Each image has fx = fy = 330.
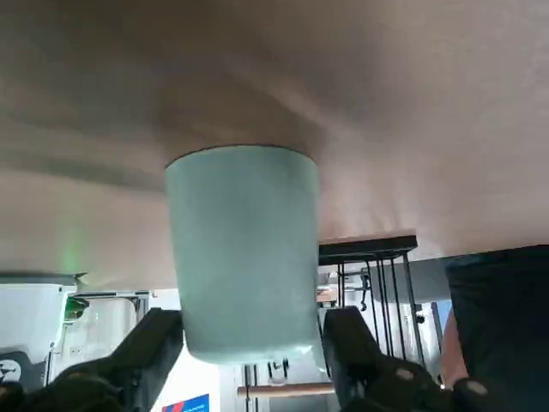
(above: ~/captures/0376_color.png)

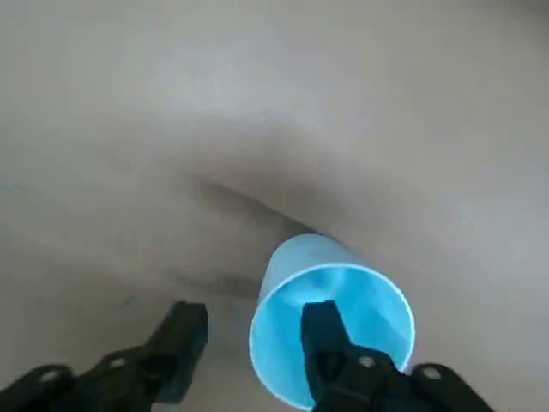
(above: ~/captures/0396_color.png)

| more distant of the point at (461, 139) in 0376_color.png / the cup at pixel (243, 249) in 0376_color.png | the point at (461, 139) in 0376_color.png |
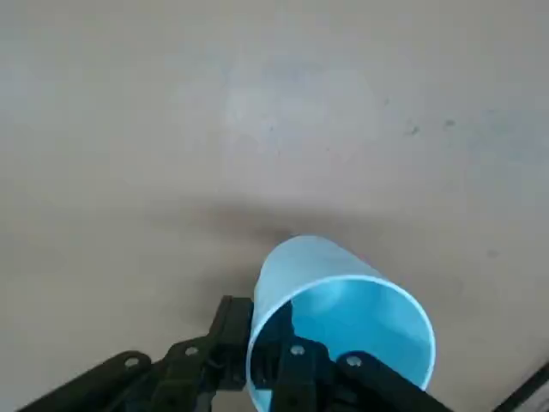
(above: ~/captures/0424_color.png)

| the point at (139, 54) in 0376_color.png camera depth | 83 mm |
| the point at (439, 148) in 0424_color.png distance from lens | 312 mm |
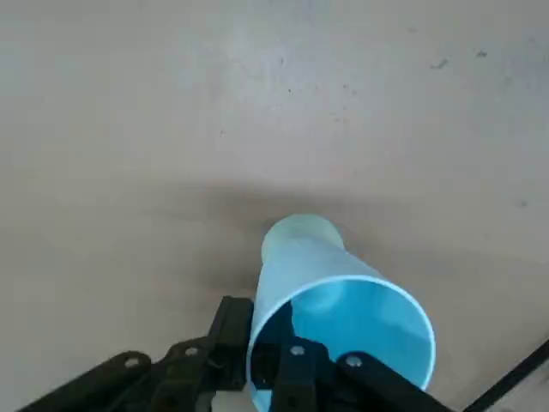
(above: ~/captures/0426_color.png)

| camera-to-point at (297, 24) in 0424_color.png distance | 299 mm |
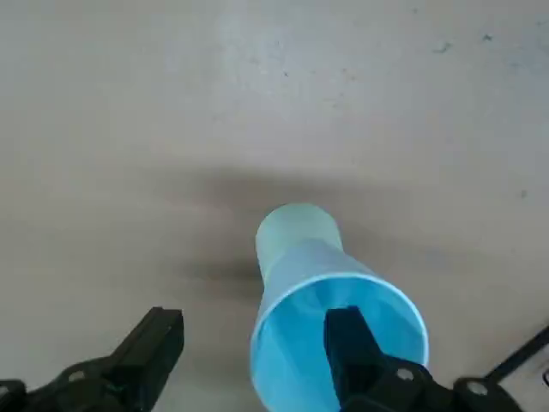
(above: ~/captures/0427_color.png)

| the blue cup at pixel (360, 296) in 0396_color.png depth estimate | 212 mm |
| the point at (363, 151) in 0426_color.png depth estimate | 287 mm |
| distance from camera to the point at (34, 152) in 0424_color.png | 317 mm |
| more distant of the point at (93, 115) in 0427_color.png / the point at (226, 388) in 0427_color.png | the point at (226, 388) in 0427_color.png |
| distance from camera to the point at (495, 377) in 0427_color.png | 331 mm |
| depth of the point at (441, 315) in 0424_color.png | 335 mm |
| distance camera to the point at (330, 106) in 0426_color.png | 279 mm |
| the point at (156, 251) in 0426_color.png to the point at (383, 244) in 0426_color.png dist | 208 mm |
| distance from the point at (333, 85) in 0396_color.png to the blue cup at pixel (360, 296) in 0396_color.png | 136 mm |
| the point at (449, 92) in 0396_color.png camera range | 215 mm |
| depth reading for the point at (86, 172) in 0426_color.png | 288 mm |
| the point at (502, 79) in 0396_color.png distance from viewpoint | 215 mm |
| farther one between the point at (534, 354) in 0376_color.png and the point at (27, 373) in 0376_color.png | the point at (534, 354) in 0376_color.png |
